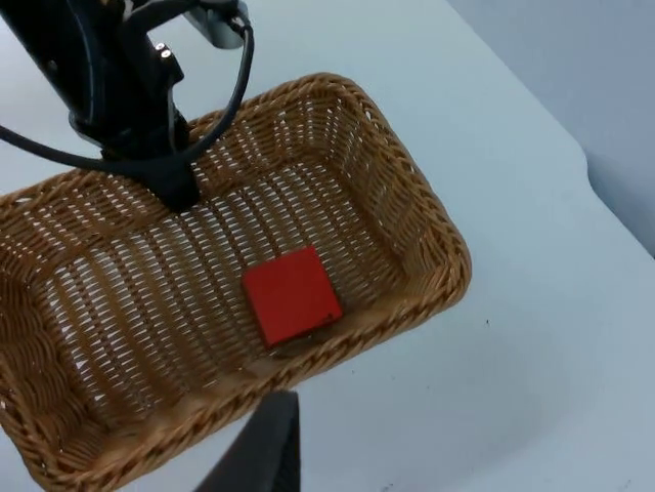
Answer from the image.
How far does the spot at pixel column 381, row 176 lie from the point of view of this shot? 541 millimetres
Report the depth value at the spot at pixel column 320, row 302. 502 millimetres
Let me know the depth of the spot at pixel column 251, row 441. 94 millimetres
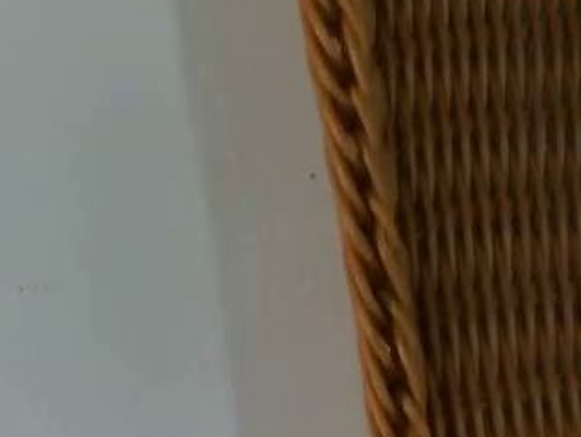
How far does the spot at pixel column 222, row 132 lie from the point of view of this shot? 325 millimetres
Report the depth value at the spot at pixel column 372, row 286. 266 millimetres
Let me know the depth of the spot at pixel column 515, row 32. 333 millimetres
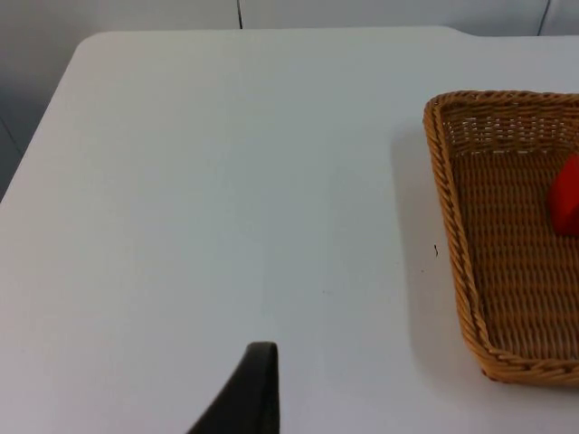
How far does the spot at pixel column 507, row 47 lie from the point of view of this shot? 701 millimetres
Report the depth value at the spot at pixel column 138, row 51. 719 millimetres
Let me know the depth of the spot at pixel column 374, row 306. 456 millimetres
